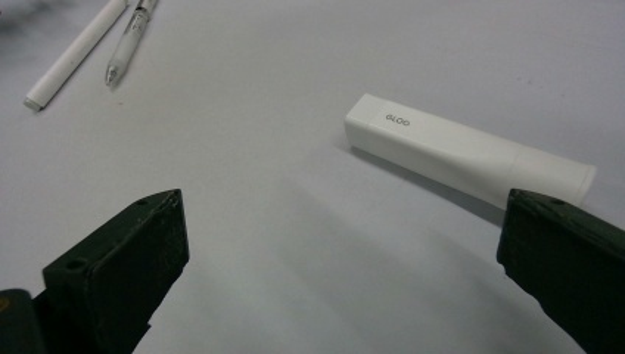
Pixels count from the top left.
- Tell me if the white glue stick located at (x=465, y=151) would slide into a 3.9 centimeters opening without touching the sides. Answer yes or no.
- yes
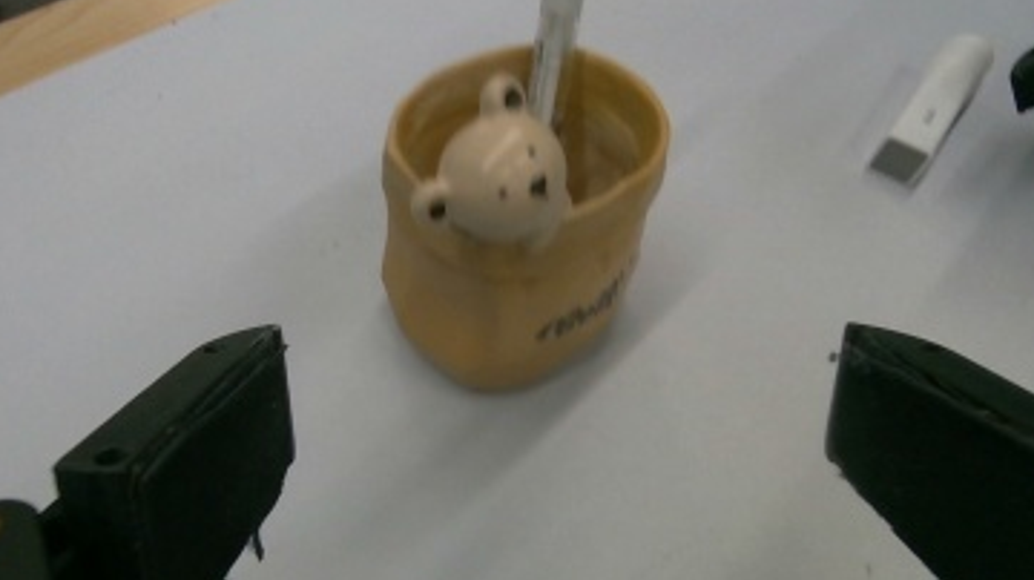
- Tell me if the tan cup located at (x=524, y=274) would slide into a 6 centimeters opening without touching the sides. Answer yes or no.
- no
